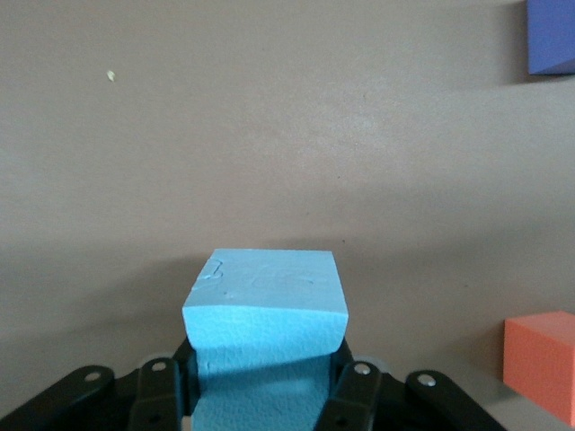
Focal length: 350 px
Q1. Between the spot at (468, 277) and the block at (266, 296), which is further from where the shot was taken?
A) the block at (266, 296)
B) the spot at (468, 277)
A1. B)

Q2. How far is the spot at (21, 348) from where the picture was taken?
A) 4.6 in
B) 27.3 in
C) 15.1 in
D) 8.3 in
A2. D)

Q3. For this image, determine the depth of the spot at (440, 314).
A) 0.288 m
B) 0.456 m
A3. A)

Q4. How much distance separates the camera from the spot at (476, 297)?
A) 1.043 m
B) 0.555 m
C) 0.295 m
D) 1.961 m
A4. C)

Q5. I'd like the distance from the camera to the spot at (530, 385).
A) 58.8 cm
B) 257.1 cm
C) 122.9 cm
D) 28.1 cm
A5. D)

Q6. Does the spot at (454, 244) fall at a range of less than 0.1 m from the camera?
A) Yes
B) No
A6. B)

